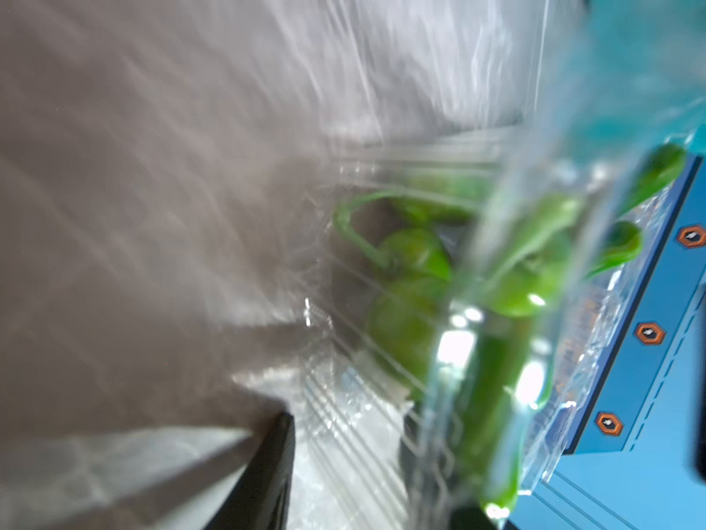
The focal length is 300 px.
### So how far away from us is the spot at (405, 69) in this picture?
8.2 centimetres

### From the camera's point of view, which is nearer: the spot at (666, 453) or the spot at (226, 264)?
The spot at (226, 264)

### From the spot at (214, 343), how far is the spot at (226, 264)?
1.8 centimetres

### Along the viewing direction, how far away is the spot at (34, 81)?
3.9 centimetres

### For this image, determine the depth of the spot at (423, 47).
8.4 centimetres

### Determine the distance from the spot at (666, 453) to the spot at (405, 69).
86.6 centimetres

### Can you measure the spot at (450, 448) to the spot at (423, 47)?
10.4 centimetres

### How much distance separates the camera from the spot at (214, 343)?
7.0 centimetres

